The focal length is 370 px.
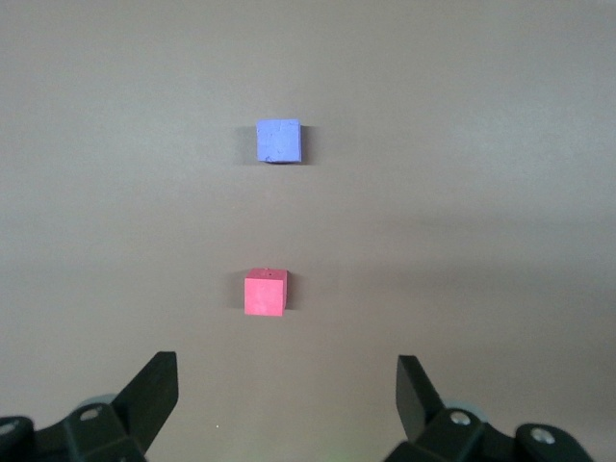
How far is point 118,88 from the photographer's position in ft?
1.940

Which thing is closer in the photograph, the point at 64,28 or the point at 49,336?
the point at 64,28

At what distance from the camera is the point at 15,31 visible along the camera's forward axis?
0.582 m

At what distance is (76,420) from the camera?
4.04 inches

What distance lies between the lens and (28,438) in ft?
0.321

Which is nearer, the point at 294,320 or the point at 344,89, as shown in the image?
the point at 344,89

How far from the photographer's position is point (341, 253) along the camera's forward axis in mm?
622

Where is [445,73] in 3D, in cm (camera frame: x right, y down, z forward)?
(20.7, -24.9, 57.2)

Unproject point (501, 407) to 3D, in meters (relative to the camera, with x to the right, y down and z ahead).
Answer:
(0.338, 0.306, 0.655)

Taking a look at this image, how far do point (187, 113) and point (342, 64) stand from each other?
256 millimetres

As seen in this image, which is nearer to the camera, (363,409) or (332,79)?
(332,79)

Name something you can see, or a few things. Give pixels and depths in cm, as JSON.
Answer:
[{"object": "purple cube", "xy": [280, 141], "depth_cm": 54.1}, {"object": "red-pink cube", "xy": [267, 292], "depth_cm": 57.7}]

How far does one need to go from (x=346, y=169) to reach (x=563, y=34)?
0.381m

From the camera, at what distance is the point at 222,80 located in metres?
0.585

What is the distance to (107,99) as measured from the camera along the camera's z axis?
0.595 m

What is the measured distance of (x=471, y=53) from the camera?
0.567 m

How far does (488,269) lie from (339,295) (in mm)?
252

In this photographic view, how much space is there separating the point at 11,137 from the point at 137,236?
25.8 centimetres
